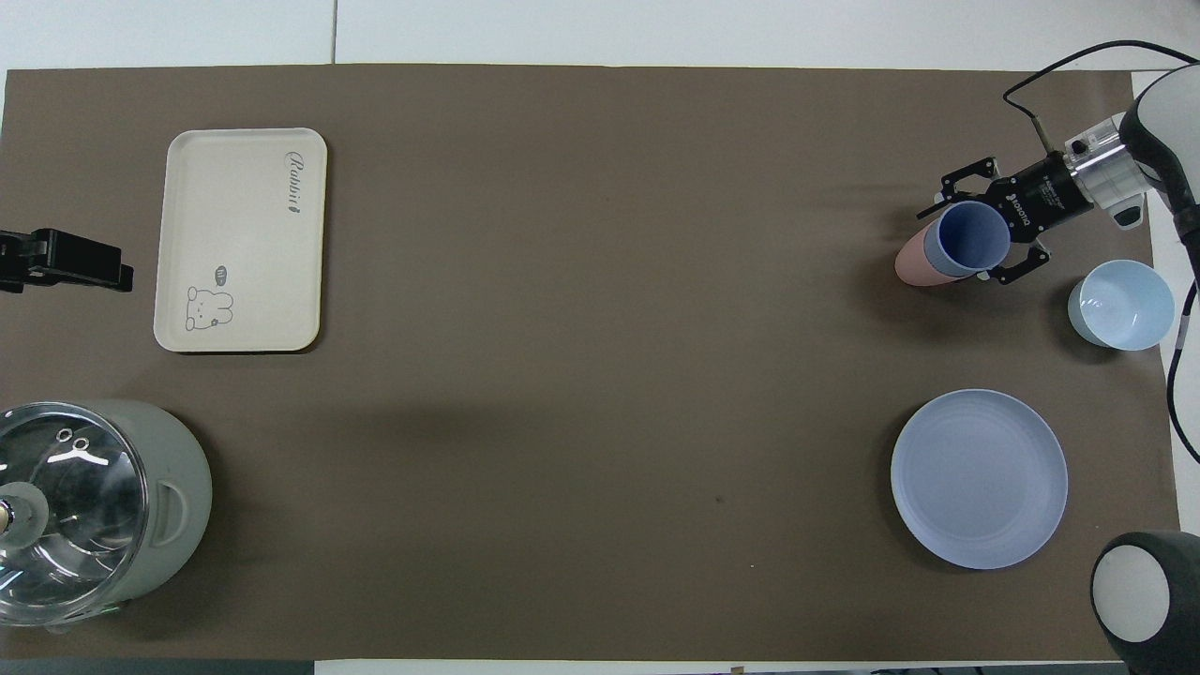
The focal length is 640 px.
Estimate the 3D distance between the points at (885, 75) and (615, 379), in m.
0.570
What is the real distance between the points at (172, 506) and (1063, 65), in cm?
126.5
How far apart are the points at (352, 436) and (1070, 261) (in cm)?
99.1
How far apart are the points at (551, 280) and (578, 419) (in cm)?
19.0
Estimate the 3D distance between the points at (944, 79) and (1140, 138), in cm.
39.0
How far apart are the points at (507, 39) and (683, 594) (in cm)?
79.3
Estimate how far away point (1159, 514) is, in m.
0.833
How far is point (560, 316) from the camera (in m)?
0.864
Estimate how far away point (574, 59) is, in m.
0.912
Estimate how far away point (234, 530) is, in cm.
82.1
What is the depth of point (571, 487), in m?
0.838
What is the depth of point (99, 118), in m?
0.896
